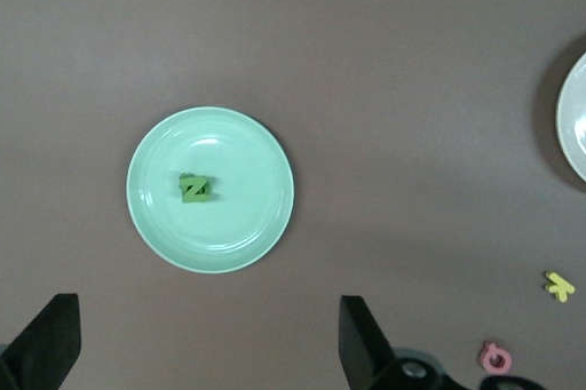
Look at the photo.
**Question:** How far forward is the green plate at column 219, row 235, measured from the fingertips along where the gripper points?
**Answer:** About 15.0 inches.

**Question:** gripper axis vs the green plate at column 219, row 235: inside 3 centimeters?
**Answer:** No.

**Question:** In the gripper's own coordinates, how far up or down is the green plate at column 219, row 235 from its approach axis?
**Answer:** Down: 2.9 inches.

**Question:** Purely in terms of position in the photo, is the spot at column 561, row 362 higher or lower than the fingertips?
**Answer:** Lower.

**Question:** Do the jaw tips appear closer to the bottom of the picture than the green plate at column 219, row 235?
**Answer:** Yes.

